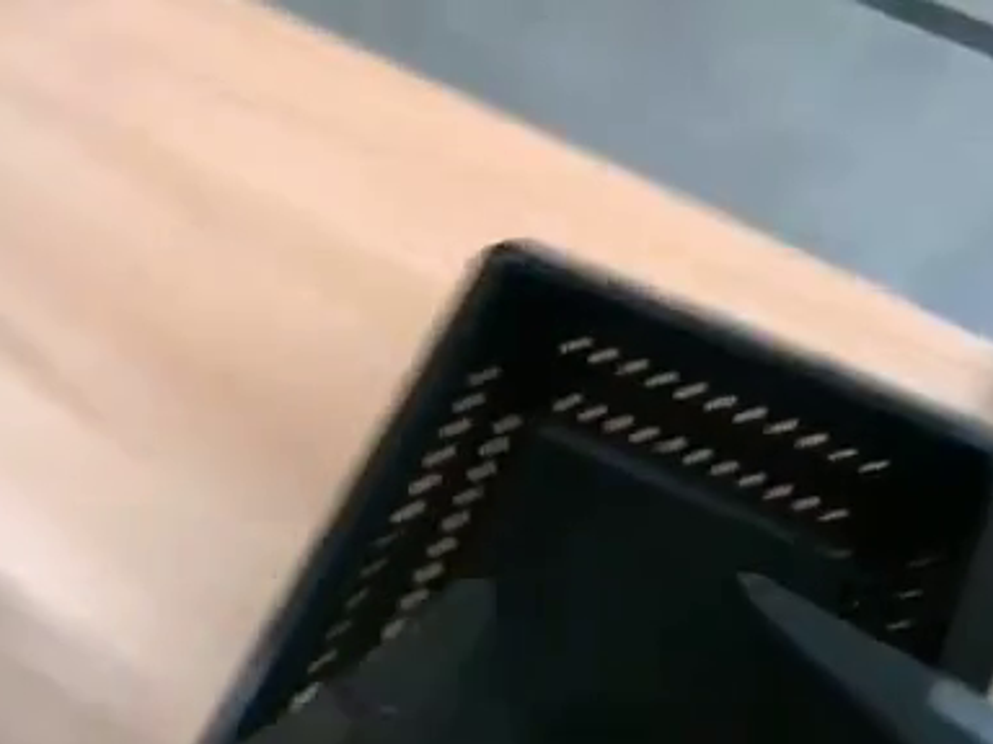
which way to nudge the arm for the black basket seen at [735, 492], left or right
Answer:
It's right for the black basket seen at [735, 492].
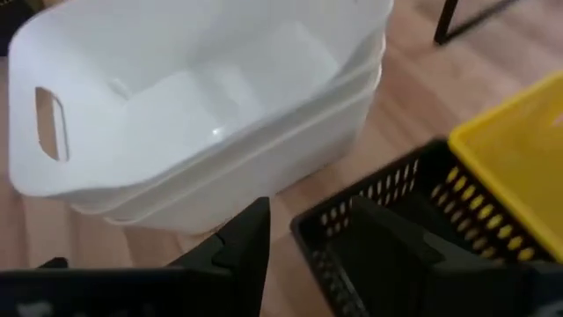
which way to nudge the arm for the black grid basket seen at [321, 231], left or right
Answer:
It's right for the black grid basket seen at [321, 231].
